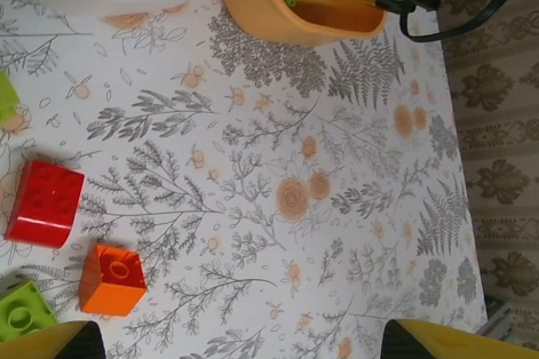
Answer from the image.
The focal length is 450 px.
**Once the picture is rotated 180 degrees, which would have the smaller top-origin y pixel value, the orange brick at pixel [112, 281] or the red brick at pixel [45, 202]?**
the orange brick

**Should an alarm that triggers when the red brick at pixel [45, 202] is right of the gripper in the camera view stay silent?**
yes

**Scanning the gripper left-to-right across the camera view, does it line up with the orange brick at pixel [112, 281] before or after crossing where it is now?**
before

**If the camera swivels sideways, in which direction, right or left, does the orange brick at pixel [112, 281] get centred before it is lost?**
left

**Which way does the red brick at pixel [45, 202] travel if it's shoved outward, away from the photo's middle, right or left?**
left

